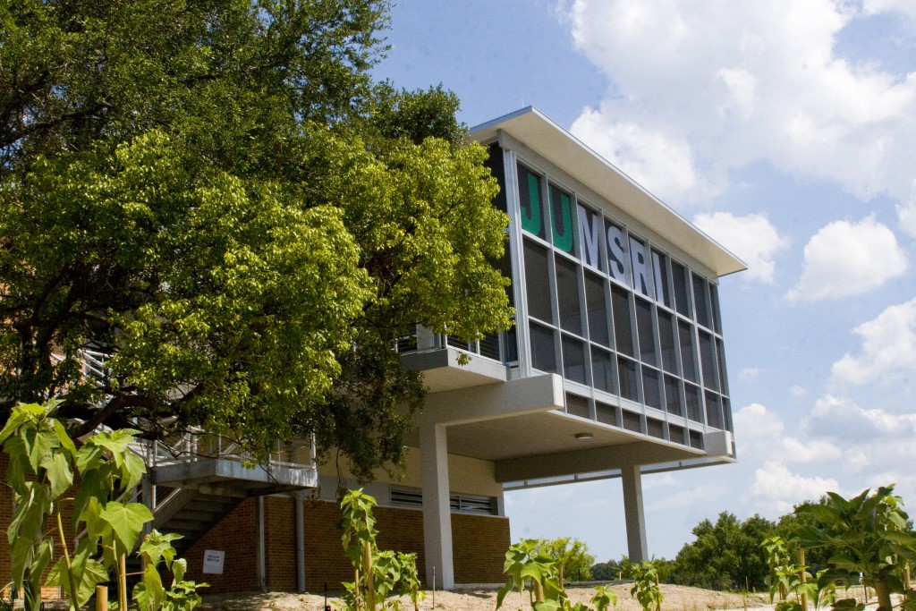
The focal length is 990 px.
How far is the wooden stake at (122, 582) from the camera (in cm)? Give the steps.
Edges: (121, 555), (123, 610)
Physical size ≈ 28.8 cm
Size in pixels = √((123 − 121)² + (610 − 555)²) = 55 px
Depth = focal length × physical size ÷ size in pixels = 990 × 28.8 ÷ 55 = 518.4 cm
